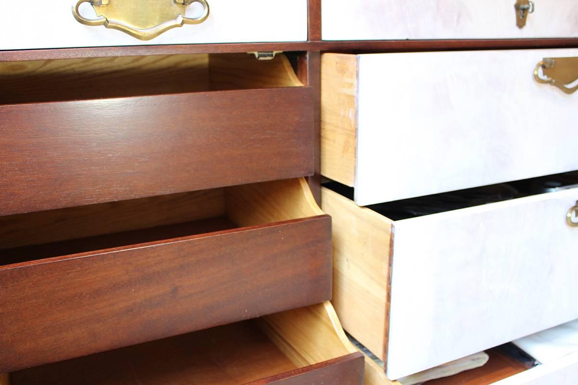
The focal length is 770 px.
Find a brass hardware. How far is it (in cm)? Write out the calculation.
Location: (265, 55)
Opposite edges: (247, 53), (282, 52)
Apparent span = sqrt((282 - 247)^2 + (53 - 52)^2) = 35 px
Actual span: about 4.5 cm
Distance from the camera = focal length * actual span / apparent span = 770 * 4.5 / 35 = 99.0 cm
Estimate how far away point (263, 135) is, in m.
0.981
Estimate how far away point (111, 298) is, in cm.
91.0
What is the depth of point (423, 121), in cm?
98.4
